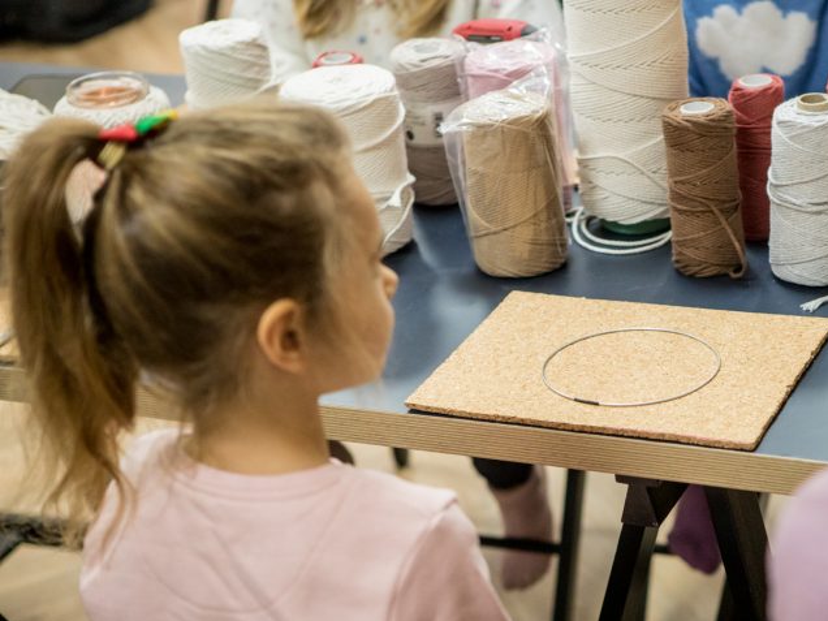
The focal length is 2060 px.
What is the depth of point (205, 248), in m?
1.470
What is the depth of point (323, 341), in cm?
153.9
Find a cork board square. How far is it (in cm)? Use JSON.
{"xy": [625, 370], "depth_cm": 187.5}
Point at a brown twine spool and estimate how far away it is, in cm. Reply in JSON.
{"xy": [513, 185], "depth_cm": 202.1}
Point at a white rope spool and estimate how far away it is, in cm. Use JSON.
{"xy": [818, 193], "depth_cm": 196.1}
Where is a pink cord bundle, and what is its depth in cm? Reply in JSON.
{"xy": [755, 146], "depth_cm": 203.9}
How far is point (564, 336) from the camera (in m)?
1.939
